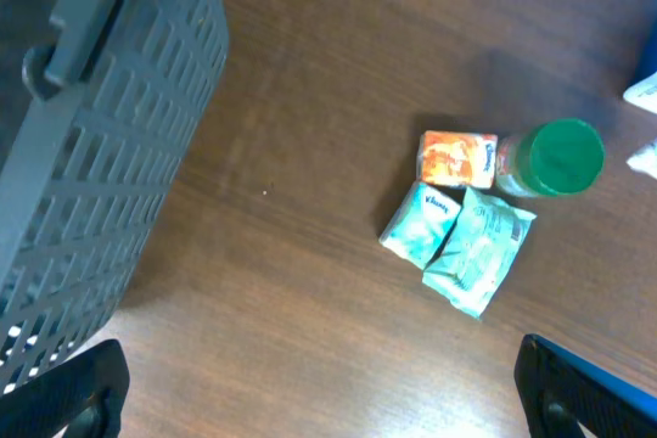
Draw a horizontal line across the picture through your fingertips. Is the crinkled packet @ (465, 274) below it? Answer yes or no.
no
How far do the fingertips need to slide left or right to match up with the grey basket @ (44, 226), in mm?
137mm left
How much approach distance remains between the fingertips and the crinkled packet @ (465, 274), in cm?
25.1cm
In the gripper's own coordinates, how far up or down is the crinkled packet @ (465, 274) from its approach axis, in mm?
145mm down
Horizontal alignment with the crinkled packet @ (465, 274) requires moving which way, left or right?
right
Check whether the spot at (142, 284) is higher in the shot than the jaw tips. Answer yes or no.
yes
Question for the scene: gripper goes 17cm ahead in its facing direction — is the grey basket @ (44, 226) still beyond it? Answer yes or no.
no
